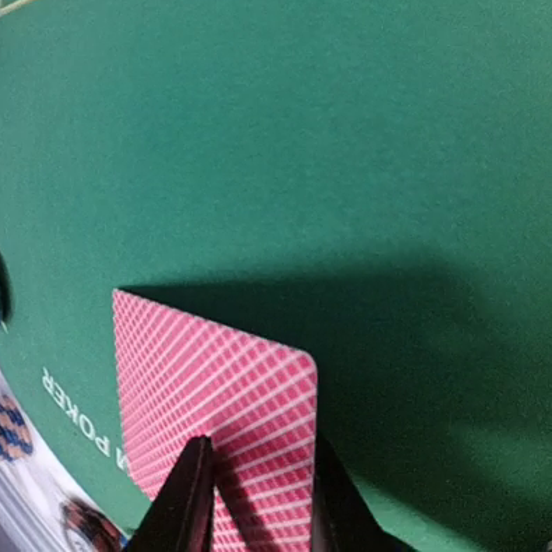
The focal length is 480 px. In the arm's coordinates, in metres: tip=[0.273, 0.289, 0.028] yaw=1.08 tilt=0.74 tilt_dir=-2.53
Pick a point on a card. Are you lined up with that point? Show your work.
Card: pixel (197, 376)
Going straight down, the gripper lands at: (255, 456)
Gap right in the picture: about -0.016 m
Gap up in the picture: about 0.014 m
Picture right, in the arm's axes = (cos(yaw), sin(yaw)) = (cos(1.08), sin(1.08)) = (0.471, 0.882)
Picture up, in the arm's axes = (-sin(yaw), cos(yaw)) = (-0.882, 0.471)
Move = gap right * picture right + gap up * picture up = -0.016 * (0.471, 0.882) + 0.014 * (-0.882, 0.471) = (-0.020, -0.008) m
Target = tip + move = (0.273, 0.289) + (-0.020, -0.008) = (0.253, 0.281) m
Length of the move = sqrt((-0.020)^2 + (-0.008)^2) = 0.022 m
Lined up (within 0.02 m)? 0.022 >= 0.02, so no
